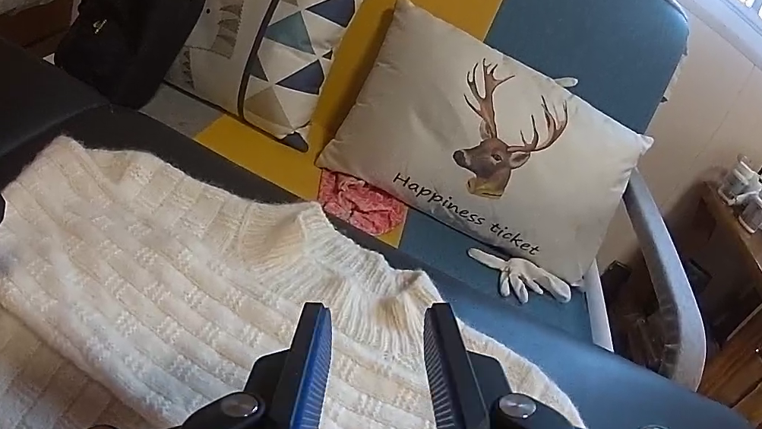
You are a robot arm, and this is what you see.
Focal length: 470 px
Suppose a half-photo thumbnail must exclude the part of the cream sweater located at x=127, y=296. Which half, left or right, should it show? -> right
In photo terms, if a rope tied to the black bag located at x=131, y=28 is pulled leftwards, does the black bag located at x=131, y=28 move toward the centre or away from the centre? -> away from the centre
